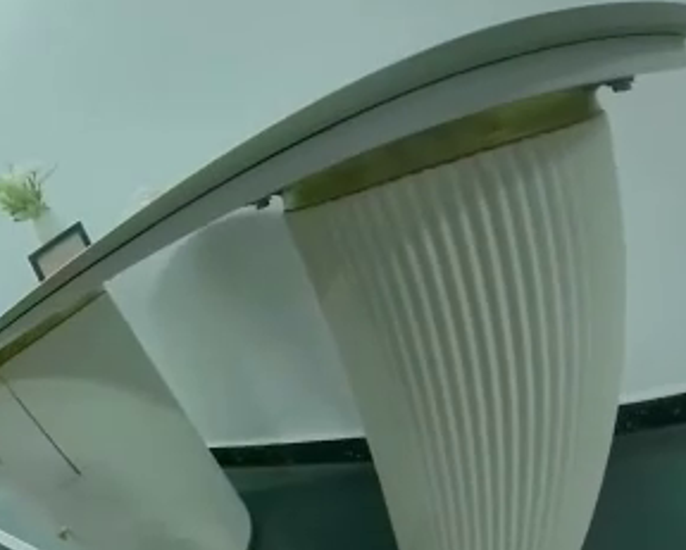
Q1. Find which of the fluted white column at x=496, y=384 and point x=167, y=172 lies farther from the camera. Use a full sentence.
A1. Of the fluted white column at x=496, y=384 and point x=167, y=172, the more remote from the camera is point x=167, y=172.

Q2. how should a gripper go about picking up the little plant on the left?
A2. gently, by its container, not the leaves

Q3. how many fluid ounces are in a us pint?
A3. there are 16 us fluid ounces in a us pint.

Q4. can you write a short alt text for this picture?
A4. a tilted view from below of a pale curved tabletop with a ribbed base and gold trim against a plain wall.

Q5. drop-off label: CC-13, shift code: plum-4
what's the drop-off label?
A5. it's CC-13

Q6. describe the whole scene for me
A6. the camera is tilted and looking up at the underside of a pale tabletop, which sits on a ribbed white support with a gold band at the top. a smooth pale piece with similar gold trim is on the left, and a plant and a dark-edged frame show above the tabletop. behind it all is a plain light wall with a dark speckled strip along the bottom.

